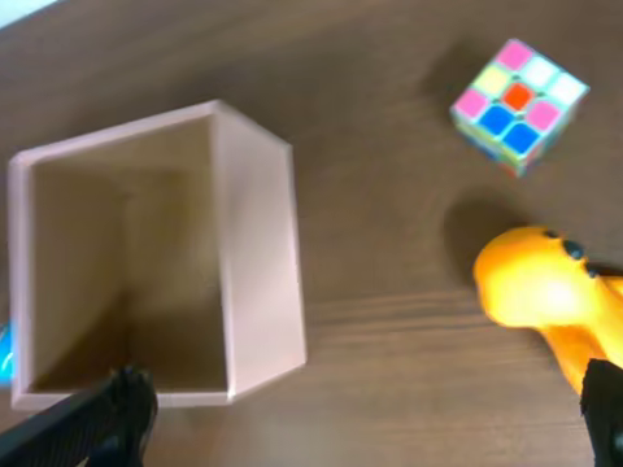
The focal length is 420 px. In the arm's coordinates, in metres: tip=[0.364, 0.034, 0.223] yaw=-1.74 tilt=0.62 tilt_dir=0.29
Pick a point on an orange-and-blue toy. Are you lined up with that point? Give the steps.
Orange-and-blue toy: pixel (547, 293)
Where the gripper would land if it went straight down: (451, 315)
Error right in the picture ≈ 0.059 m
Error up in the picture ≈ 0.018 m
Picture right, in the arm's axes = (cos(yaw), sin(yaw)) = (cos(-1.74), sin(-1.74)) = (-0.168, -0.986)
Picture up, in the arm's axes = (-sin(yaw), cos(yaw)) = (0.986, -0.168)
Move = error right × picture right + error up × picture up = 0.059 × (-0.168, -0.986) + 0.018 × (0.986, -0.168) = (0.008, -0.061) m
Target = tip + move = (0.364, 0.034) + (0.008, -0.061) = (0.372, -0.027) m
Distance to move = √(0.008² + (-0.061)²) = 0.062 m
Lined up (within 0.02 m)? 0.062 ≥ 0.02, so no
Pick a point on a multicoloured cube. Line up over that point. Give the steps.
Multicoloured cube: pixel (514, 108)
Where the gripper would land if it went straight down: (451, 315)
Error right in the picture ≈ 0.046 m
Error up in the picture ≈ 0.131 m
Picture right, in the arm's axes = (cos(yaw), sin(yaw)) = (cos(-1.74), sin(-1.74)) = (-0.168, -0.986)
Picture up, in the arm's axes = (-sin(yaw), cos(yaw)) = (0.986, -0.168)
Move = error right × picture right + error up × picture up = 0.046 × (-0.168, -0.986) + 0.131 × (0.986, -0.168) = (0.121, -0.067) m
Target = tip + move = (0.364, 0.034) + (0.121, -0.067) = (0.485, -0.033) m
Distance to move = √(0.121² + (-0.067)²) = 0.138 m
Already lined up (within 0.02 m)? 0.138 ≥ 0.02, so no
